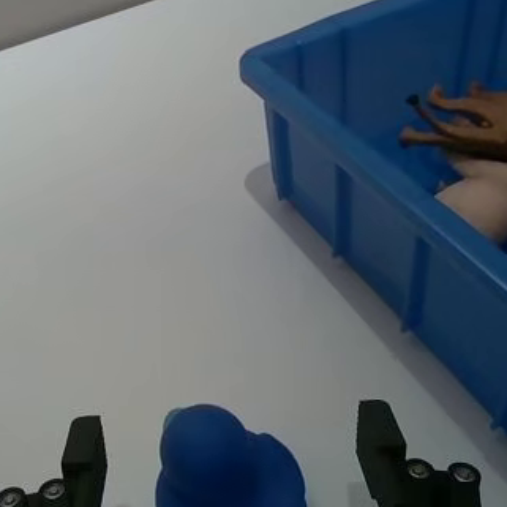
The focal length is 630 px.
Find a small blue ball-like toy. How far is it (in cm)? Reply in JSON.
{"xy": [229, 487], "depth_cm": 16.7}
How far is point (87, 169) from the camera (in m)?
0.34
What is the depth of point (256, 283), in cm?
26.9
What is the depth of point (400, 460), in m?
0.16
